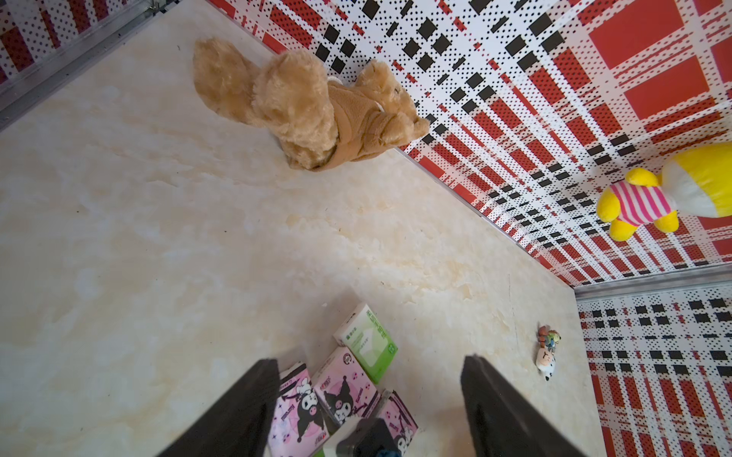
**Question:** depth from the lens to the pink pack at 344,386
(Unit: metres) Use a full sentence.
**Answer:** From the lens, the pink pack at 344,386 is about 0.284 metres away.

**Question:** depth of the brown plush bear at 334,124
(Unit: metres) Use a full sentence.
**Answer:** From the lens, the brown plush bear is about 0.292 metres away.

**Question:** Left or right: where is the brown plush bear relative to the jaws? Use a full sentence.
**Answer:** To reach the brown plush bear, the hand has to go left.

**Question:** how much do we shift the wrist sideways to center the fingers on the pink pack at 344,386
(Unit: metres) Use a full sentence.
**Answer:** Lining my fingers up with the pink pack at 344,386 takes a sideways move of 0.027 metres to the left.

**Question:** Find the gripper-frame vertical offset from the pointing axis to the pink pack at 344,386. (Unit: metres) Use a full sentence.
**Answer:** Aligning the fingers with the pink pack at 344,386, as seen in the wrist camera, takes a vertical move of 0.189 metres down.

